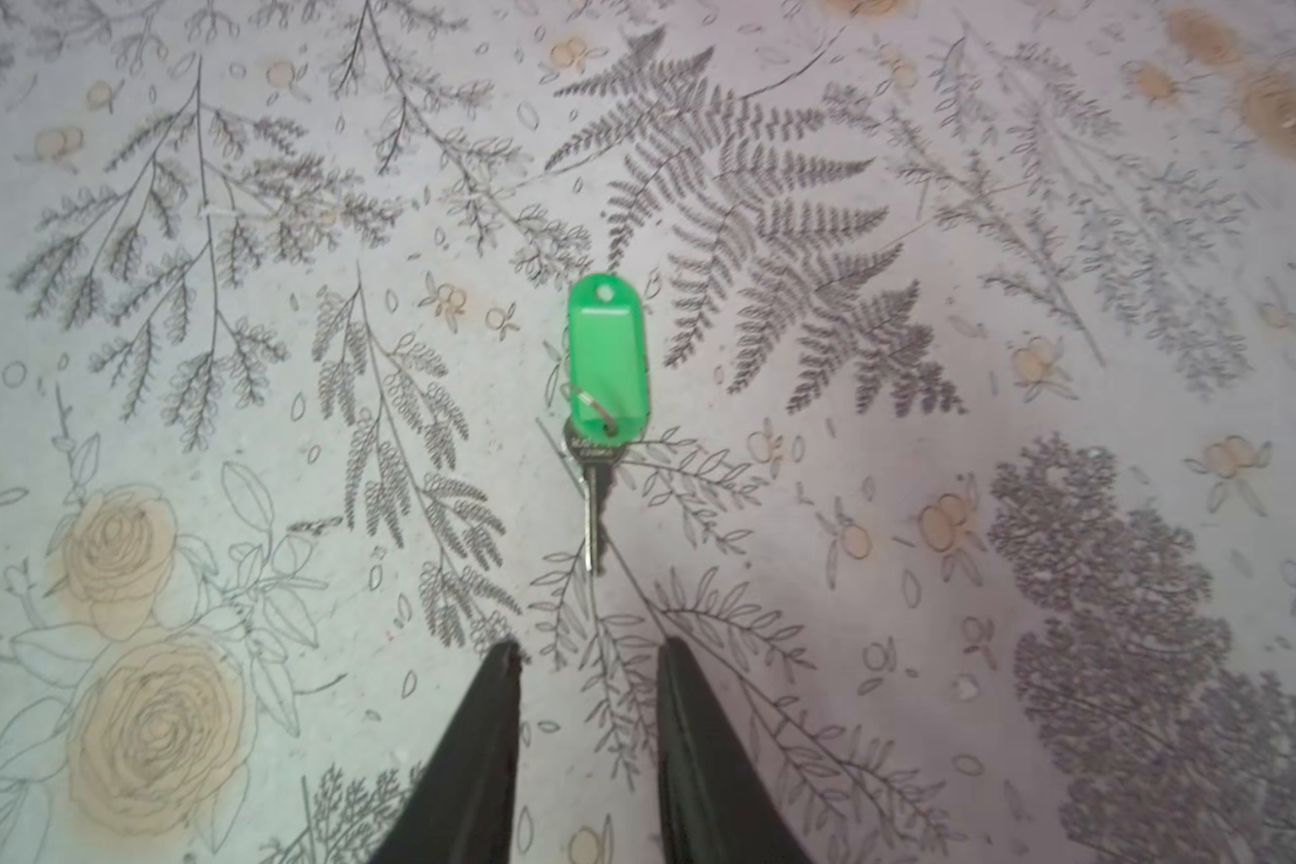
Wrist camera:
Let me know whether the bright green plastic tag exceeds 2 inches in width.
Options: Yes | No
No

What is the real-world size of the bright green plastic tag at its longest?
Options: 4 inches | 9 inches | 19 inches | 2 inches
2 inches

